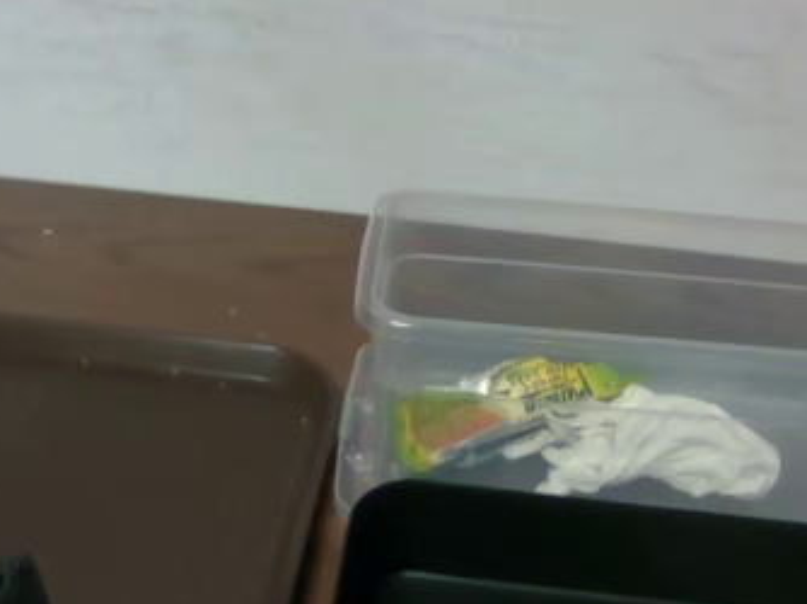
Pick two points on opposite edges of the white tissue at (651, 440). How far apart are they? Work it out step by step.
Physical size ≈ 10.2 cm
Edges: (528, 438), (769, 442)
Apparent size = √((769 − 528)² + (442 − 438)²) = 241 px
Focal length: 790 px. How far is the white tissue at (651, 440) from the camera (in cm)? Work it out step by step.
Distance from the camera = focal length × physical size / apparent size = 790 × 10.2 / 241 = 33.4 cm
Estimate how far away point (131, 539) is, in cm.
31.4
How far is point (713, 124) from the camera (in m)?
0.567
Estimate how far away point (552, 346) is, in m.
0.284
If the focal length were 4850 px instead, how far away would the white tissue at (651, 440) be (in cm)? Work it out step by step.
Distance from the camera = focal length × physical size / apparent size = 4850 × 10.2 / 241 = 205.3 cm
